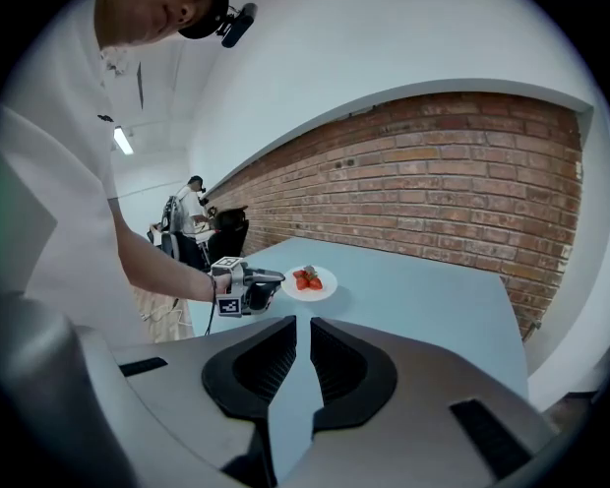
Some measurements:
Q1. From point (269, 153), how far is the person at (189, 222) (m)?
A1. ~1.347 m

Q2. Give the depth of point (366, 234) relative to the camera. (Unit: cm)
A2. ~72.6 cm

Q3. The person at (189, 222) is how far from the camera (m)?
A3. ~1.571 m

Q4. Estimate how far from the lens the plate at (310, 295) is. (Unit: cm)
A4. ~35.3 cm

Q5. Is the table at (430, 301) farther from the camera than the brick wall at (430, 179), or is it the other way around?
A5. The brick wall

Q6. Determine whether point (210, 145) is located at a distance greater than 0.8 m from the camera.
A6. Yes

